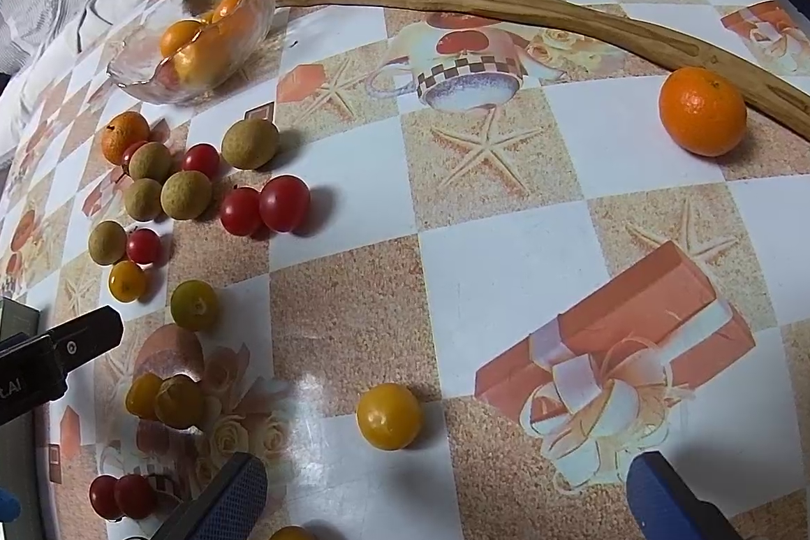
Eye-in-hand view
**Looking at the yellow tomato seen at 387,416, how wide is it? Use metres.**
0.022 m

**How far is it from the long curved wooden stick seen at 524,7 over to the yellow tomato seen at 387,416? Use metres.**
0.205 m

